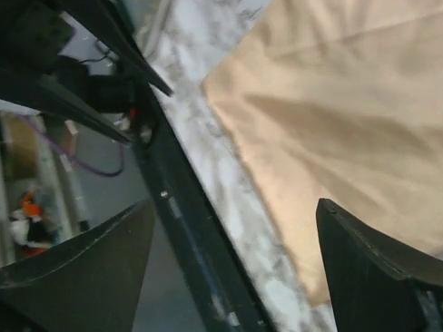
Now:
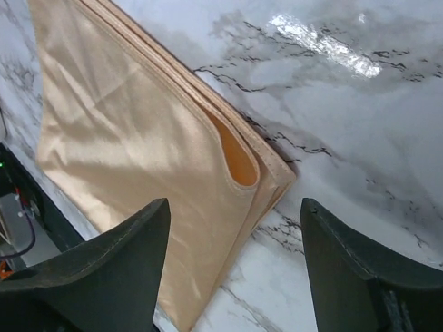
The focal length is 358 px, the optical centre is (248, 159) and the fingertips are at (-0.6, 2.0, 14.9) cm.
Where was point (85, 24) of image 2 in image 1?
out of view
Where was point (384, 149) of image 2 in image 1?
out of view
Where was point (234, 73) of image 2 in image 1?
out of view
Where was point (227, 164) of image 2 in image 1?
out of view
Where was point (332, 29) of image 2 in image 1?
out of view
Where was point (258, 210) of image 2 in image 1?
out of view
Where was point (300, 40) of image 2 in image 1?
out of view
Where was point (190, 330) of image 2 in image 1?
[323, 302]
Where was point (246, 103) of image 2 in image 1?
out of view
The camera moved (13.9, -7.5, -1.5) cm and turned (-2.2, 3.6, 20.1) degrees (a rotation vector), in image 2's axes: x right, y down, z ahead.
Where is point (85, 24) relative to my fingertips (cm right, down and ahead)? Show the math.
Same point in image 1: out of view, so can't triangulate
Depth by eye: about 24.1 cm
Right of the camera: about -11.1 cm
Down from the camera: about -9.3 cm
From the fingertips = (right, down, depth) - fingertips = (-11.1, -9.3, 24.1) - (-0.6, 2.0, 14.9) = (-10.5, -11.3, 9.2) cm
Would the fingertips close on that exact spot? no
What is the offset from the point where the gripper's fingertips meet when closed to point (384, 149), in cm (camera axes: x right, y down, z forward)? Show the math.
Same point in image 1: out of view, so can't triangulate
Depth by eye: about 13.5 cm
Right of the camera = (x - centre x) * depth / focal length = (384 - 248) * 13.5 / 358 = 5.1 cm
Down from the camera = (y - centre y) * depth / focal length = (149 - 159) * 13.5 / 358 = -0.4 cm
From the fingertips = (right, down, depth) - fingertips = (5.1, -0.4, 13.5) - (-0.6, 2.0, 14.9) = (5.7, -2.4, -1.4) cm
Would the fingertips close on that exact spot? no
